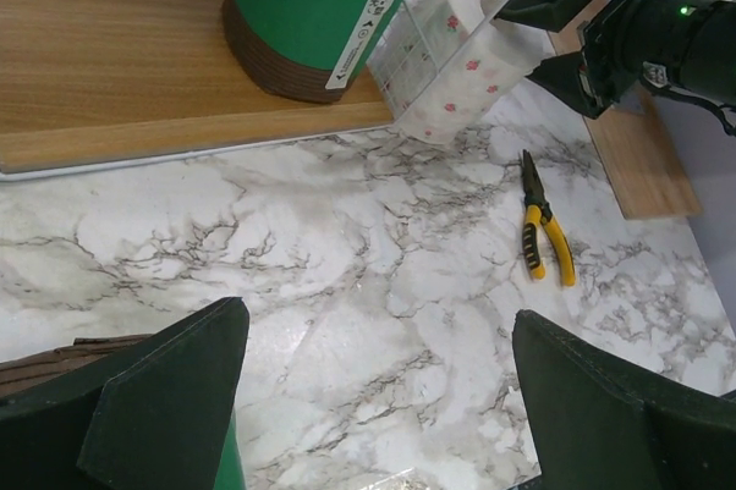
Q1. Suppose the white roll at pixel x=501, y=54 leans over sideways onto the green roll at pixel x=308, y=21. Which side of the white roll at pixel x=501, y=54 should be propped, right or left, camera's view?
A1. left

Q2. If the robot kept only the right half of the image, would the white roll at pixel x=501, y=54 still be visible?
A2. yes

